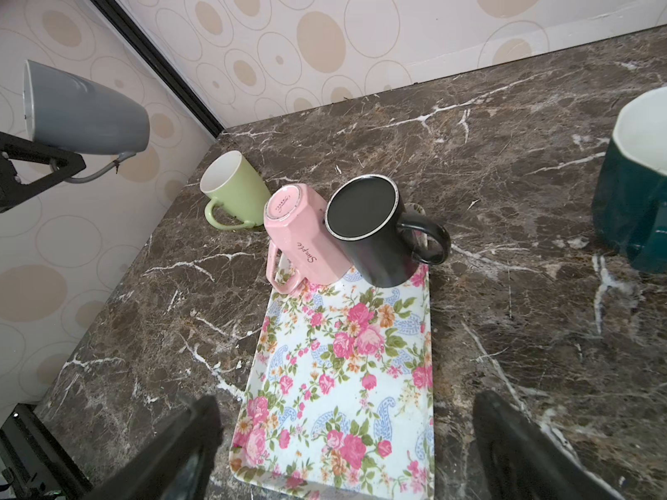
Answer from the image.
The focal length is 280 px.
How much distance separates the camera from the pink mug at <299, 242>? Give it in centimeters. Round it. Approximately 31 cm.
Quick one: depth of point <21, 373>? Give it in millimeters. About 579 mm.
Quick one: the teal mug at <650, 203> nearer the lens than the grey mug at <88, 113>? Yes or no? Yes.
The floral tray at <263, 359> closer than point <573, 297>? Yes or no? No.
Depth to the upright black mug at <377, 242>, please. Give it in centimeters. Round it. Close to 26 cm.
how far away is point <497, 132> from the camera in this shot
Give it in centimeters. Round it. About 37 cm.
